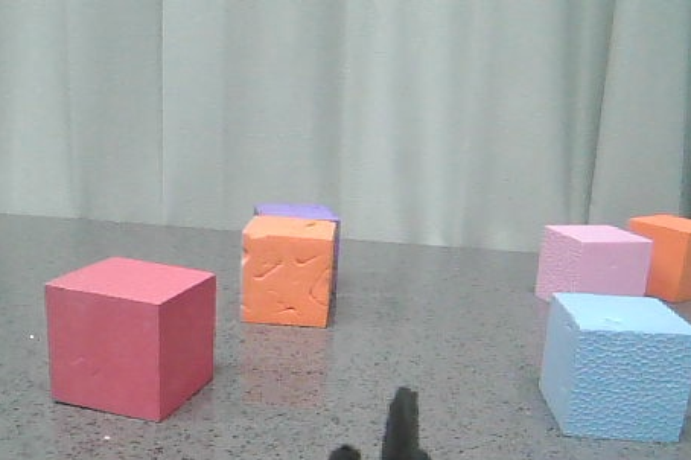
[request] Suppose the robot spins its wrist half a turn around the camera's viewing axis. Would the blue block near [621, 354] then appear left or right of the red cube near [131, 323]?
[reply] left
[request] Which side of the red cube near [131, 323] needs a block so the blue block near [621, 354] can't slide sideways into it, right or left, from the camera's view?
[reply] right
